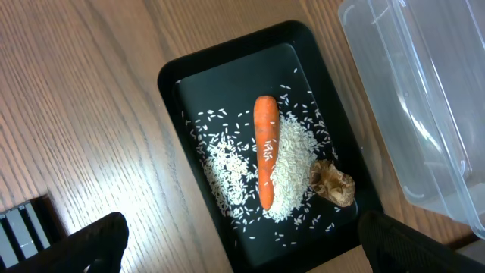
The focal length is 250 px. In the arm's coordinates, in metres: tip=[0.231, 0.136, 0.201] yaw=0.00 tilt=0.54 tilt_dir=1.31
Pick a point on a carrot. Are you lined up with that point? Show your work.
Carrot: pixel (267, 113)
Going straight down, the gripper lands at: (217, 174)
Error right in the picture ≈ 0.056 m
Error up in the picture ≈ 0.073 m
Picture right, in the arm's axes = (cos(yaw), sin(yaw)) = (cos(0.00), sin(0.00)) = (1.000, 0.000)
Picture up, in the arm's axes = (-sin(yaw), cos(yaw)) = (0.000, 1.000)
Move = error right × picture right + error up × picture up = 0.056 × (1.000, 0.000) + 0.073 × (0.000, 1.000) = (0.056, 0.073) m
Goal = tip + move = (0.231, 0.136) + (0.056, 0.073) = (0.287, 0.209) m
Distance to move = √(0.056² + 0.073²) = 0.092 m
Lined up (within 0.02 m)? 0.092 ≥ 0.02, so no
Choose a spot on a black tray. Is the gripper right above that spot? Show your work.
Black tray: pixel (214, 80)
Going straight down, the gripper lands at: (217, 174)
Error right in the picture ≈ -0.005 m
Error up in the picture ≈ 0.118 m
Picture right, in the arm's axes = (cos(yaw), sin(yaw)) = (cos(0.00), sin(0.00)) = (1.000, 0.000)
Picture up, in the arm's axes = (-sin(yaw), cos(yaw)) = (0.000, 1.000)
Move = error right × picture right + error up × picture up = -0.005 × (1.000, 0.000) + 0.118 × (0.000, 1.000) = (-0.005, 0.118) m
Goal = tip + move = (0.231, 0.136) + (-0.005, 0.118) = (0.226, 0.254) m
Distance to move = √((-0.005)² + 0.118²) = 0.118 m
Lined up (within 0.02 m)? 0.118 ≥ 0.02, so no
